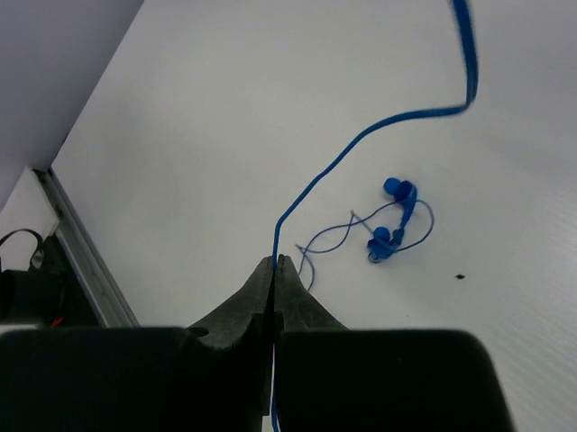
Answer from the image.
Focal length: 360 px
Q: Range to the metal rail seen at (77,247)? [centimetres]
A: 44.9
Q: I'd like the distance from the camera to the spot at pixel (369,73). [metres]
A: 0.275
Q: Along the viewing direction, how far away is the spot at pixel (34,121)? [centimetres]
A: 57.4
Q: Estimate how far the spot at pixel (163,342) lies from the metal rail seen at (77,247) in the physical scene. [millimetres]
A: 491
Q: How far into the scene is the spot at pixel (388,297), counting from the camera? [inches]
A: 9.0
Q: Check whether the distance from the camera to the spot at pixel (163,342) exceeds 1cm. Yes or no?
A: Yes.
